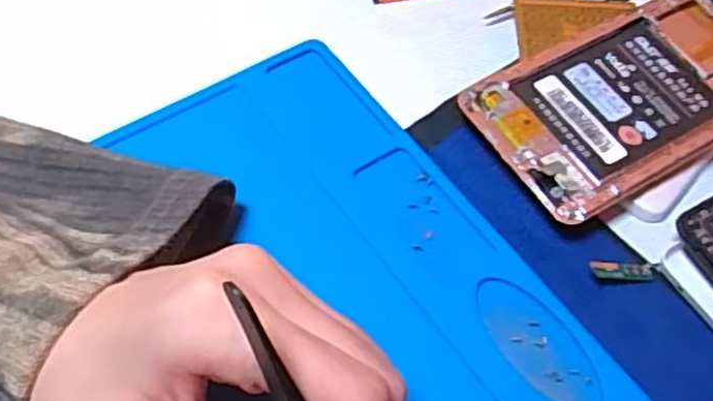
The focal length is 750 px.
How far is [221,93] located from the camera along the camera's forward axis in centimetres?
31.4

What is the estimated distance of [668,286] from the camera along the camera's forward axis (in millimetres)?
268

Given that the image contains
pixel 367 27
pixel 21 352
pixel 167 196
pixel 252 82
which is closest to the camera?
pixel 21 352

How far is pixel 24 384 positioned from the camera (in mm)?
194

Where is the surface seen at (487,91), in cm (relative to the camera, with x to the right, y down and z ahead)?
(5.2, -4.3, 30.0)

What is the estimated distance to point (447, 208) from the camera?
11.26 inches

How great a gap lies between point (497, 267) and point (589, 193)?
44 mm

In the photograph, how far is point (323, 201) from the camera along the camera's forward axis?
0.287 metres

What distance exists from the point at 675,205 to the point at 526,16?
10.4 cm

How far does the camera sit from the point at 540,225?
0.281 metres

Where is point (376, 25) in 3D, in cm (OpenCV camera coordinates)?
(1.0, -8.1, 35.3)

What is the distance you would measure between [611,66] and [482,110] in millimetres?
60

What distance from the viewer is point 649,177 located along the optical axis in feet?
0.931

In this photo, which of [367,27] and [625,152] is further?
[367,27]

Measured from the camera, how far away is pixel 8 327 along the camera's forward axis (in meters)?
0.198

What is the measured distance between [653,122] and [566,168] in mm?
46

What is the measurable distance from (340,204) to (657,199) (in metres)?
0.122

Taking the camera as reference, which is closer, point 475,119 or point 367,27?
point 475,119

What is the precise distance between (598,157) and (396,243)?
84mm

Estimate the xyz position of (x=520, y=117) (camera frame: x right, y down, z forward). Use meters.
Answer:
(0.064, -0.032, 0.293)

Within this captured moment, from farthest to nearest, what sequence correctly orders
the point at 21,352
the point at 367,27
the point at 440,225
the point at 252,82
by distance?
the point at 367,27
the point at 252,82
the point at 440,225
the point at 21,352

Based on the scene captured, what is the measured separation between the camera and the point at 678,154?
288 mm

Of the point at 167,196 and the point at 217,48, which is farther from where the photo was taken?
the point at 217,48
